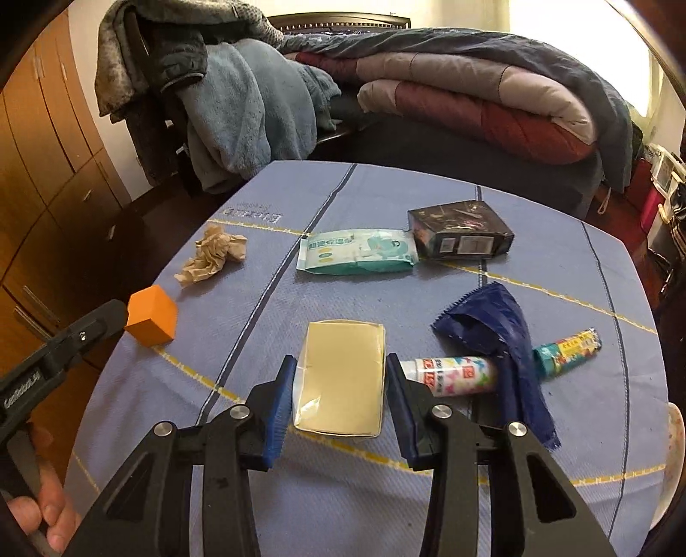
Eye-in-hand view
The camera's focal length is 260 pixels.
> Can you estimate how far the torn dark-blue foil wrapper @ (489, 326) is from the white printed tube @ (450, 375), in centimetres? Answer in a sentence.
I get 3.7 centimeters.
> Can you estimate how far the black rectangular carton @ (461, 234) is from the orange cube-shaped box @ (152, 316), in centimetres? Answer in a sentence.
I get 24.8 centimeters.
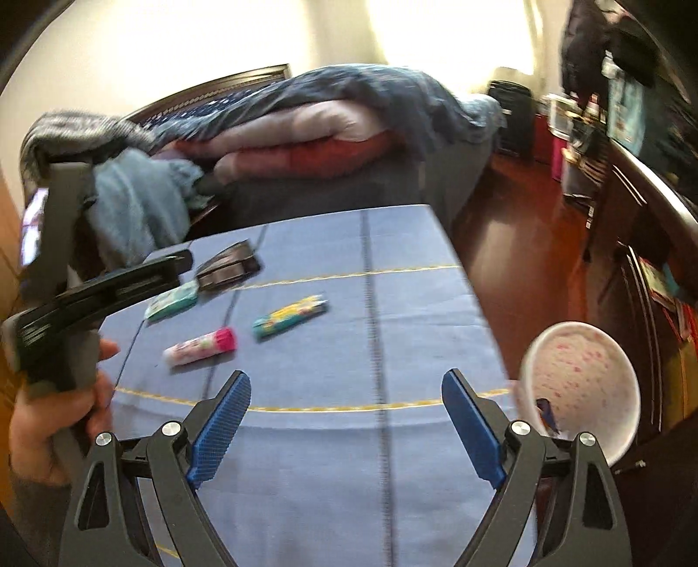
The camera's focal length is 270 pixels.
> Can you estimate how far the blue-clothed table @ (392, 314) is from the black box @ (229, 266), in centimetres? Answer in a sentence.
I get 21.3 centimeters.
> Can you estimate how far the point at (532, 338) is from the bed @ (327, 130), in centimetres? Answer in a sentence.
I get 85.5 centimeters.
